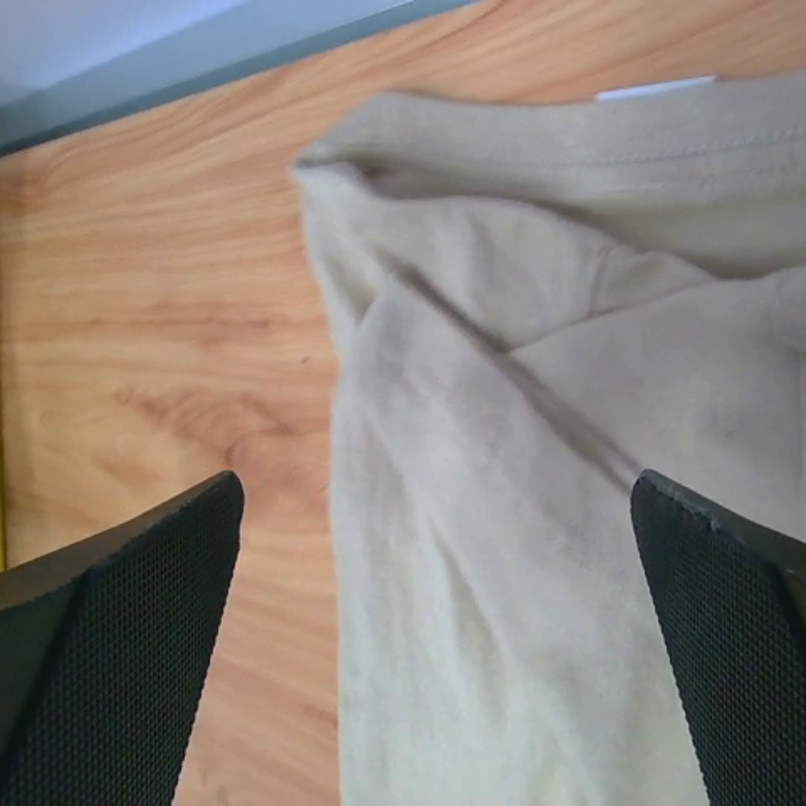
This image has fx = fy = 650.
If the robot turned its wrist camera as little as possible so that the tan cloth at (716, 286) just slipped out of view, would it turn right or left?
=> left
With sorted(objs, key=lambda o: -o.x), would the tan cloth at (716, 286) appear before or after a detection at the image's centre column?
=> before
